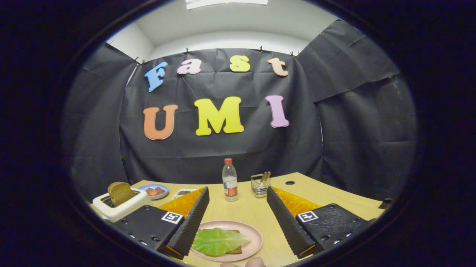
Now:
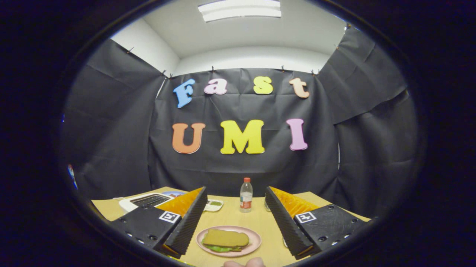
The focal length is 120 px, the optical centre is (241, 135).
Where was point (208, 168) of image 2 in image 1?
[184, 153]
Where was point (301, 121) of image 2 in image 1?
[281, 97]
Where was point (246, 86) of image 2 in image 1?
[222, 65]
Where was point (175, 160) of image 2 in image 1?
[148, 148]
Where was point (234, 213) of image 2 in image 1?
[220, 203]
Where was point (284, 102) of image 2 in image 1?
[262, 80]
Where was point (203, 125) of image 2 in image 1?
[176, 106]
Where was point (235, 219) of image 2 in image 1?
[223, 210]
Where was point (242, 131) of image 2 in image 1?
[218, 109]
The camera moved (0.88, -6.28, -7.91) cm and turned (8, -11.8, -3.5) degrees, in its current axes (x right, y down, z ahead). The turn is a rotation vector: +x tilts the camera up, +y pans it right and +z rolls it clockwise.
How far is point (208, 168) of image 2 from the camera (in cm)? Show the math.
Same point in image 1: (184, 153)
Lens distortion: too large to triangulate
Depth by eye ~ 91.6 cm
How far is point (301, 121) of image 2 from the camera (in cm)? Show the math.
Same point in image 1: (281, 97)
Lens distortion: too large to triangulate
Depth by eye ~ 98.9 cm
